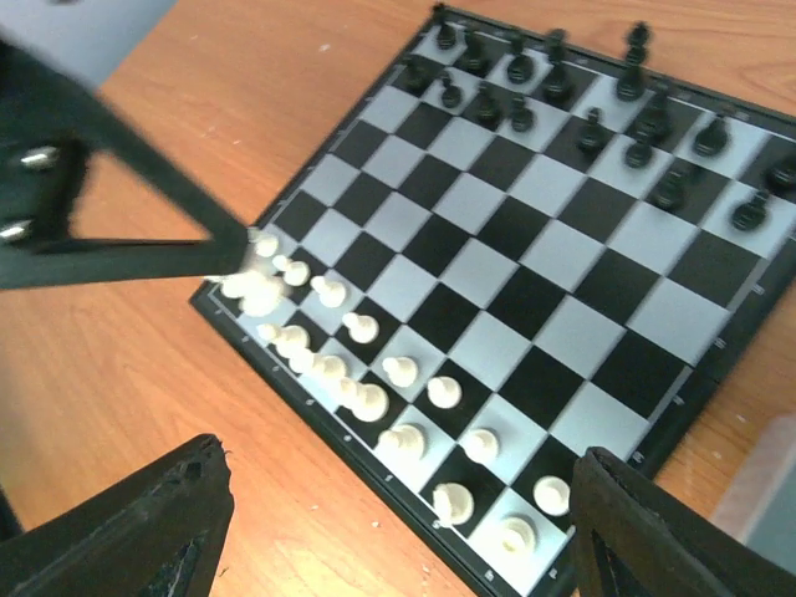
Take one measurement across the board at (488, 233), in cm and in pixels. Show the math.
Physical size ≈ 28.0 cm
Edges: (347, 115), (700, 411)
Size in the image = √((700 - 347)² + (411 - 115)²) = 461 px
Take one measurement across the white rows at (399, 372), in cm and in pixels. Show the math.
Physical size ≈ 1.7 cm
Edges: (386, 372), (418, 372)
Size in the image = 418 - 386 = 32 px
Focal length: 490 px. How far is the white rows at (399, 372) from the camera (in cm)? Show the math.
Distance = focal length · physical size / size in the image = 490 · 1.7 / 32 = 26.0 cm
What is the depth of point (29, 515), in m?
0.33
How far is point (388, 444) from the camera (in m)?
0.24
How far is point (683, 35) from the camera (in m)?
0.30
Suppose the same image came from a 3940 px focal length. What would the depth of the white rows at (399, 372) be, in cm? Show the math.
Distance = focal length · physical size / size in the image = 3940 · 1.7 / 32 = 209.3 cm
